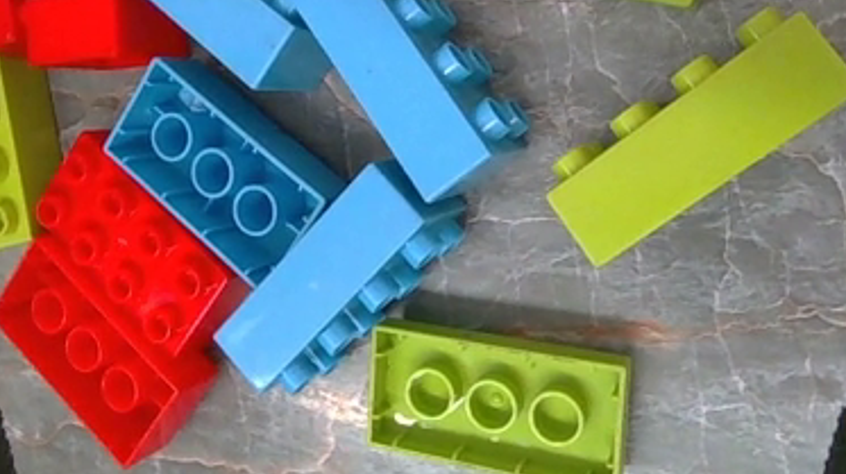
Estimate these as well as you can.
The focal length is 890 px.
the flat yellow-green three-stud brick z-depth = 8.6 inches
the flat yellow-green three-stud brick grasp width = 1.3 inches
the flat yellow-green three-stud brick estimated length = 2.6 inches
